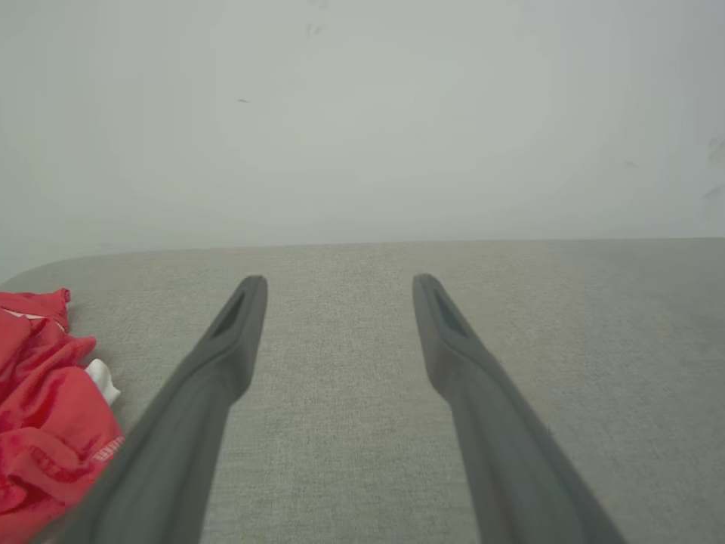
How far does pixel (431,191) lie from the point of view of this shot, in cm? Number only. 61.9
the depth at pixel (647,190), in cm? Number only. 65.9
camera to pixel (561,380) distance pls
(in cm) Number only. 27.0
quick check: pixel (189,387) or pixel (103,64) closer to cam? pixel (189,387)
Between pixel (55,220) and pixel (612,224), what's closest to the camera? pixel (55,220)
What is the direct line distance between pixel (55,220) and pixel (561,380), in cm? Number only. 73.3
